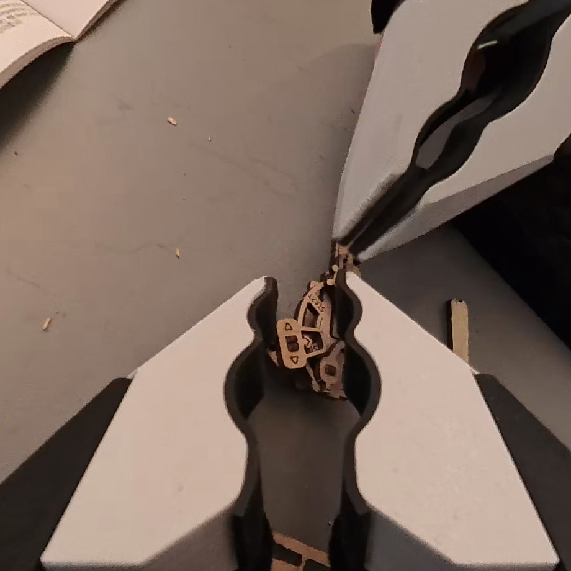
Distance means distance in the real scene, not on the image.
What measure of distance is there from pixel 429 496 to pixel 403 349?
0.04 meters

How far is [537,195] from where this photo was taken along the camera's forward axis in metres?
0.21

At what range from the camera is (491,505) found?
6.7cm

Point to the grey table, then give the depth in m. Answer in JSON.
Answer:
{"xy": [101, 244], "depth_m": 0.147}

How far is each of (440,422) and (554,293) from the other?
0.517ft

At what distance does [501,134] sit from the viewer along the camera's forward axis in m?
0.14

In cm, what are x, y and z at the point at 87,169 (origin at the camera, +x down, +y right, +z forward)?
(-3.3, -5.8, 15.3)

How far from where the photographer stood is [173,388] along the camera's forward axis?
93 millimetres

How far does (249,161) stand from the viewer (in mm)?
180

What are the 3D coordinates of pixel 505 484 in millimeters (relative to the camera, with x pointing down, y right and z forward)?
(30, 33, 70)

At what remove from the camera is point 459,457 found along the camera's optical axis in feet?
0.24

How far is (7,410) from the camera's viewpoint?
122 millimetres

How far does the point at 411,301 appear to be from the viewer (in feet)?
0.62
